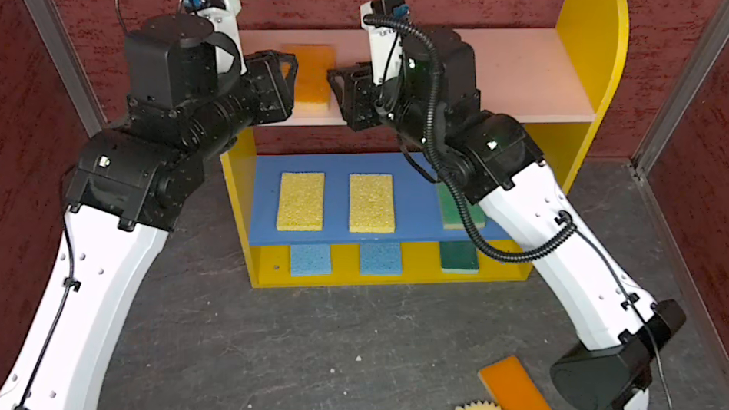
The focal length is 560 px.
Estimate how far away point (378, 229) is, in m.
0.93
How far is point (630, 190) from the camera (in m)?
1.20
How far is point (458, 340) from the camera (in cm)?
96.7
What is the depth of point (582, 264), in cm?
51.7
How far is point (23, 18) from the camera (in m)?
0.95
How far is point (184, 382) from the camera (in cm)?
91.3
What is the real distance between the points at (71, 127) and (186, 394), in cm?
59.9
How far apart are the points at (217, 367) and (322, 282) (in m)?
0.23
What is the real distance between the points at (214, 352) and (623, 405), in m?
0.64
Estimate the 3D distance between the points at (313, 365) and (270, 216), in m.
0.26
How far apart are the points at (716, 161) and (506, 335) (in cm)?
52.1
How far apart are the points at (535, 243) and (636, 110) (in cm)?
79.3
